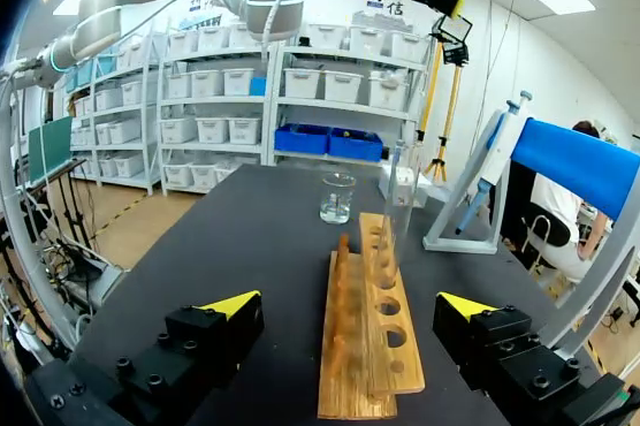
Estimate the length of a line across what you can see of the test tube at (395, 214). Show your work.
Real size ≈ 2.1 cm
Opposite edges: (383, 212), (410, 217)
Size in pixels = √((410 - 383)² + (217 - 212)²) = 27 px
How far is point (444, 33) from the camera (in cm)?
130.1
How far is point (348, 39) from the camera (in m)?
1.633
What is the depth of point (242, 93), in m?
1.701
